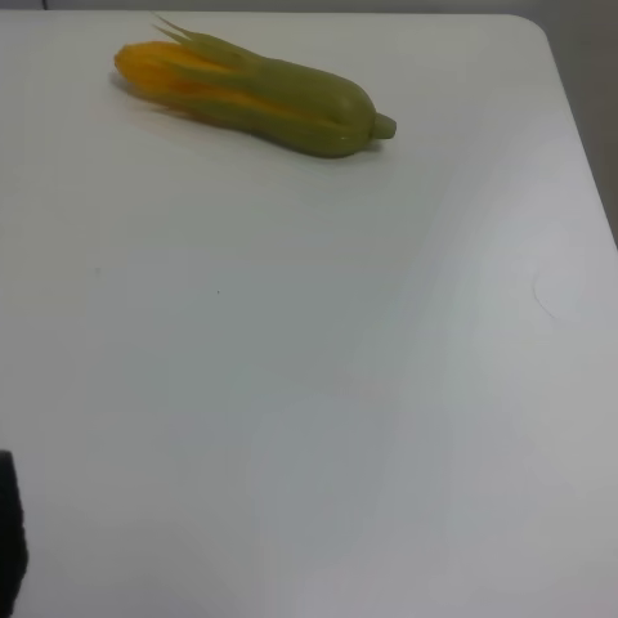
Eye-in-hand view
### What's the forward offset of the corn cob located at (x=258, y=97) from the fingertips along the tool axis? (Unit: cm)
Around 43.6 centimetres.

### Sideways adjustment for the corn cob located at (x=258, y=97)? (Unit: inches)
Left by 1.6 inches.

